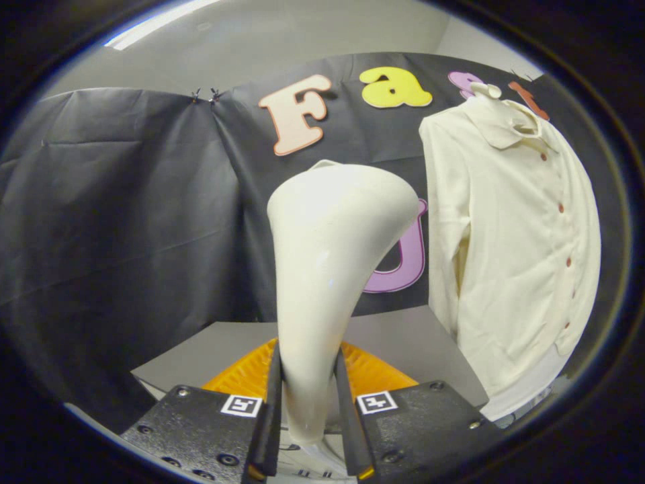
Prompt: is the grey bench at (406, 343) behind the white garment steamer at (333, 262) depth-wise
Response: Yes

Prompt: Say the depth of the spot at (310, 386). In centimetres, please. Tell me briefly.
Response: Maybe 9.8 cm.

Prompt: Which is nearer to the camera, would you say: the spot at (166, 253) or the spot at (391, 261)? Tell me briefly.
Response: It's the spot at (166, 253).

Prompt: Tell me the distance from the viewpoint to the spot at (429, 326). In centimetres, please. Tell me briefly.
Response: It's 32.1 cm away.

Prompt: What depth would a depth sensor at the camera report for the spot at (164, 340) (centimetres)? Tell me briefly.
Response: 41.6 cm from the camera.

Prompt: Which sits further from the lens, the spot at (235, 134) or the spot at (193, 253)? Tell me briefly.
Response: The spot at (235, 134), by depth.

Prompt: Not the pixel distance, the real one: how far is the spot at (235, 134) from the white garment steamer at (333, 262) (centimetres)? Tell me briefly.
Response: I'd say 78.2 cm.

